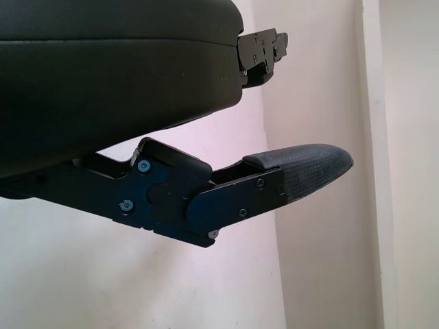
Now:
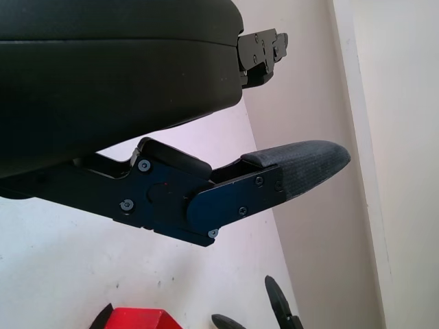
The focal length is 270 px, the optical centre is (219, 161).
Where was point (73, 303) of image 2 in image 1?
out of view
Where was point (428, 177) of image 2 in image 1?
out of view
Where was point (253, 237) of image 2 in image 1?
[251, 290]
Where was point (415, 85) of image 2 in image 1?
[433, 156]
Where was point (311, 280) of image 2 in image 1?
out of view
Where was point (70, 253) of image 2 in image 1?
[63, 286]
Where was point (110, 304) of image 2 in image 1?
out of view
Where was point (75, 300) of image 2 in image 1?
out of view
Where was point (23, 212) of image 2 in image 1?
[25, 234]
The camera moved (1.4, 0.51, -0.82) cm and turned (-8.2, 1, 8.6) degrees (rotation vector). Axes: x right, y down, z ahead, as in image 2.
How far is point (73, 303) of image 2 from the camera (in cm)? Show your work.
In image 1: out of view, so can't triangulate
Depth ≈ 19.7 cm
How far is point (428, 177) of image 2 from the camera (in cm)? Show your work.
In image 1: out of view, so can't triangulate
Depth ≈ 65.6 cm
